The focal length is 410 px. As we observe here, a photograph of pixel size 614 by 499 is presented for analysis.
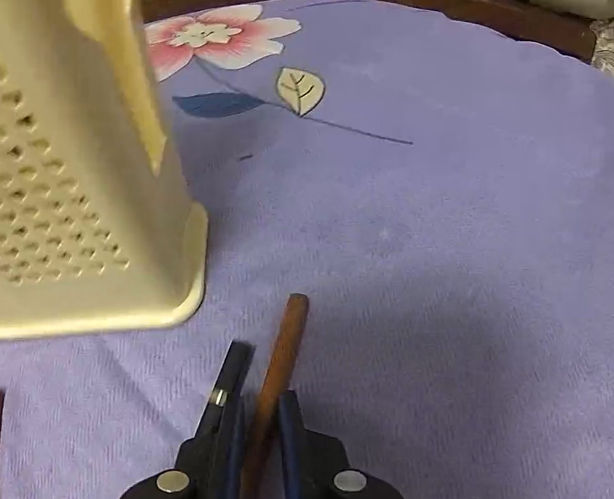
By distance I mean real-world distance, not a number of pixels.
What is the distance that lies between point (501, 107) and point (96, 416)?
10.17 inches

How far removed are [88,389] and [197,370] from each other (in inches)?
1.73

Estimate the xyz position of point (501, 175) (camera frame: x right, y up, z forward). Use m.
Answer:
(0.094, 0.038, 0.180)

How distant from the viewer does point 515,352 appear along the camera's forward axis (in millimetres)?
127

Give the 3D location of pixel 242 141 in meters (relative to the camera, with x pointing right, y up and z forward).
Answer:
(-0.033, 0.058, 0.209)

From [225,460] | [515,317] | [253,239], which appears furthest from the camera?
[253,239]

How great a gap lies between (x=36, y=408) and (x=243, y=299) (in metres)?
0.094

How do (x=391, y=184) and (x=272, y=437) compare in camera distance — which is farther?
(x=391, y=184)

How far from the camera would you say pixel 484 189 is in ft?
0.574

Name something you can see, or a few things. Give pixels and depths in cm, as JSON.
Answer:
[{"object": "brown chopstick", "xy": [275, 382], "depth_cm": 12.5}]

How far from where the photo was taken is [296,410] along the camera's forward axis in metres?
0.105

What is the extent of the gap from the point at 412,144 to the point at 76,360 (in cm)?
18.2

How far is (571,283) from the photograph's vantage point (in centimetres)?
14.0

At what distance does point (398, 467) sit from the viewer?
108mm

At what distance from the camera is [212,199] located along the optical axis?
18.3cm

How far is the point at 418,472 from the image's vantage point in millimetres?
106

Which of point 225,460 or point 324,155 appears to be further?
point 324,155

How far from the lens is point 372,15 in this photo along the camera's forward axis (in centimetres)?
31.5
